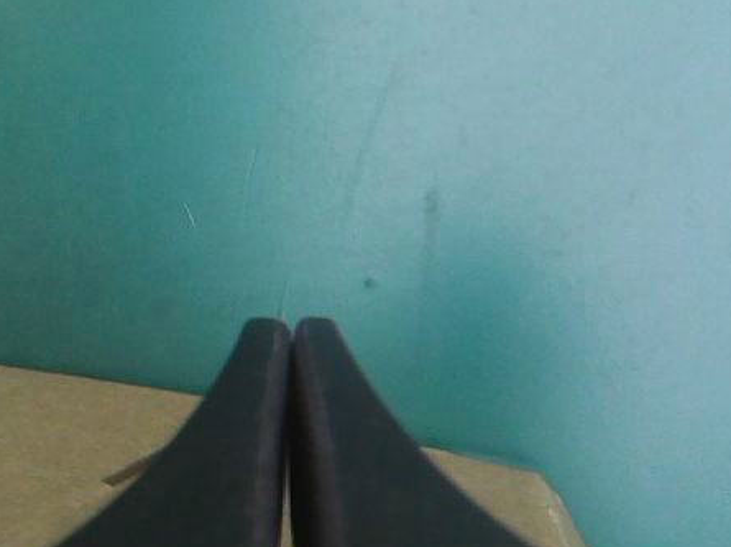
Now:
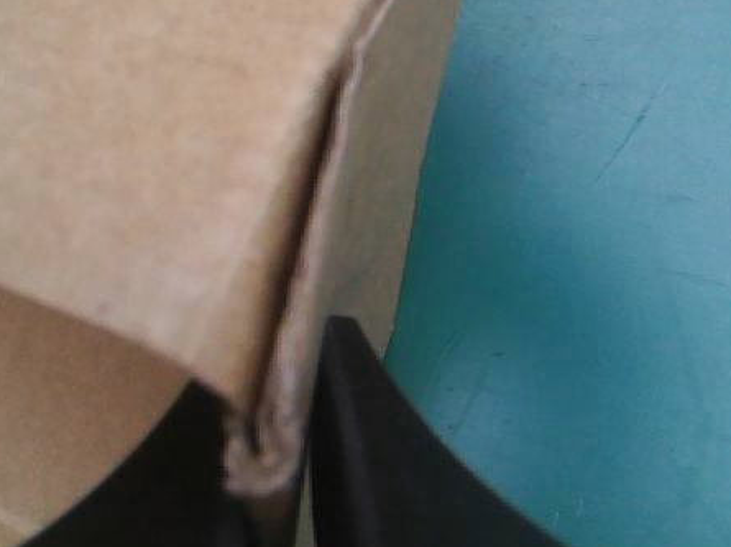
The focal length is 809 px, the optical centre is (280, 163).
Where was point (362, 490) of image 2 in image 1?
on the gripper
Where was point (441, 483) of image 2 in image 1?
on the gripper
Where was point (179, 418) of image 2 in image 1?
on the gripper
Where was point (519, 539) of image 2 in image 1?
on the gripper
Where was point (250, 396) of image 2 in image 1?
on the gripper
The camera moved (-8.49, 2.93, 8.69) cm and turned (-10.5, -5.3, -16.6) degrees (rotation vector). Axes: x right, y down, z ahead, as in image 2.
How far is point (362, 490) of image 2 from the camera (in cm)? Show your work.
Match in image 1: it moves with the camera, so can't triangulate
Estimated depth ~ 7.6 cm
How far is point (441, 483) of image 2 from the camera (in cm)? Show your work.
Match in image 1: it moves with the camera, so can't triangulate
Estimated depth ~ 7.7 cm
